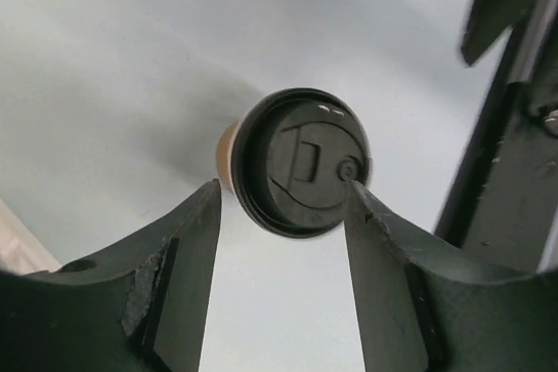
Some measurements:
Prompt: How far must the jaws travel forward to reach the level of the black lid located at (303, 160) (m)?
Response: The gripper's remaining advance to be level with the black lid located at (303, 160) is 0.054 m.

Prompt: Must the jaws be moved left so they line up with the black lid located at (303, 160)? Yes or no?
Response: No

